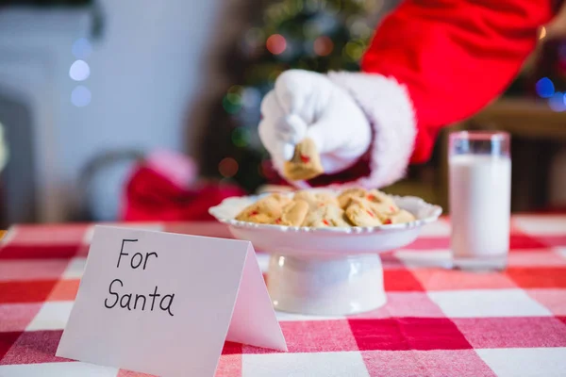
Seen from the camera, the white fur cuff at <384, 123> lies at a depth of 1.082 m.
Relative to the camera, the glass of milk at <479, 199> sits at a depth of 1.057 m.
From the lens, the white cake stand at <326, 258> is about 0.896 m away.
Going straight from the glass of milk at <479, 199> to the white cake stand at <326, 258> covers 0.240 m.
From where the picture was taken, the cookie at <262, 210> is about 0.912 m away.
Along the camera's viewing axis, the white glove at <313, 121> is 1.029 m out.
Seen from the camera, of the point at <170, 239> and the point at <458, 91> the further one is the point at <458, 91>.
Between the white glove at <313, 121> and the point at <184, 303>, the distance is 0.308 m.
